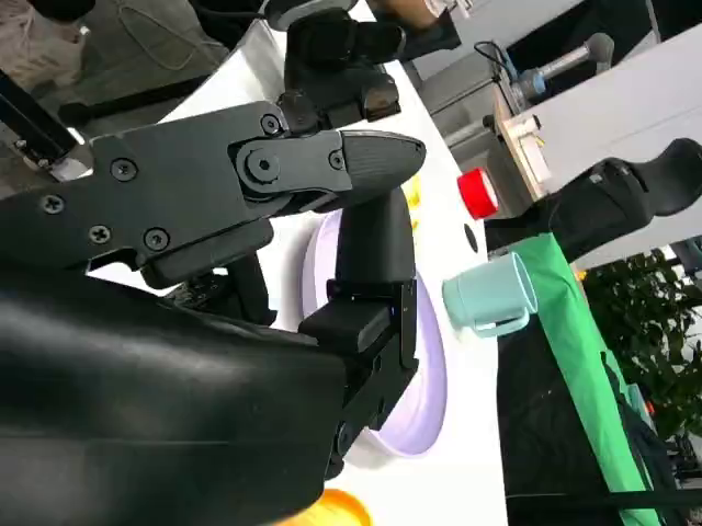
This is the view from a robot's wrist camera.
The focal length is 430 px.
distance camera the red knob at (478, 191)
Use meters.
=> 0.787 meters
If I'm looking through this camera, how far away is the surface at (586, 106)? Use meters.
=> 1.855 meters
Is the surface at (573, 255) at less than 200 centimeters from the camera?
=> yes
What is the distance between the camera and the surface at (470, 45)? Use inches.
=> 86.9 inches
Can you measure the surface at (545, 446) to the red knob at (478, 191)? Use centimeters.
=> 49.5 centimeters
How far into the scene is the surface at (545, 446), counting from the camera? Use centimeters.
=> 80.0 centimeters
